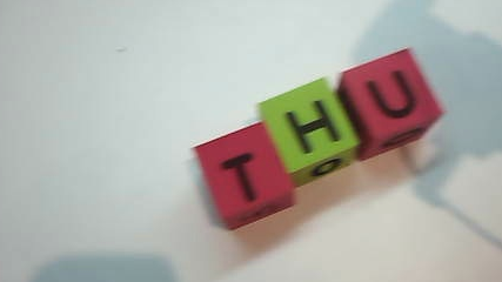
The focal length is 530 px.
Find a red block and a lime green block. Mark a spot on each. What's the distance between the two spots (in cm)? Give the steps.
Red block: at (248, 180), depth: about 33.3 cm
Lime green block: at (306, 119), depth: about 34.4 cm
Gap across the image: about 5.3 cm
Depth gap = 34.4 - 33.3 = 1.1 cm
Total distance = sqrt(gap across the image^2 + depth gap^2) = sqrt(5.3^2 + 1.1^2) = 5.4 cm
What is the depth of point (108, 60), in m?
0.414
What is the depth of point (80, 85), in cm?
40.9
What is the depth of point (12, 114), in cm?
40.4
